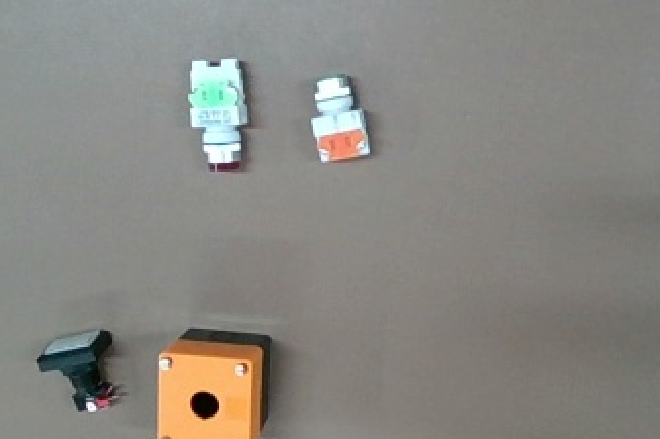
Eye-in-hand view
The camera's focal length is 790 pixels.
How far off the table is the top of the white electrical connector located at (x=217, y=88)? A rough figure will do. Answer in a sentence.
It reaches 1 inch.
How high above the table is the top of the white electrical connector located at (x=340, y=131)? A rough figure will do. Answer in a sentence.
Its top is 1 inch up.
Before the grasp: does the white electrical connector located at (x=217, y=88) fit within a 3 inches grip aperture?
Yep.
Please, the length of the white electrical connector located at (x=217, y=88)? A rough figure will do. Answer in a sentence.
It measures roughly 3 inches.
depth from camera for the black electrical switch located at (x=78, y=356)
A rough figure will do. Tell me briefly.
Estimated at 25 inches.
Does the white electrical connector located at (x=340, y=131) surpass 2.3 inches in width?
Nope.
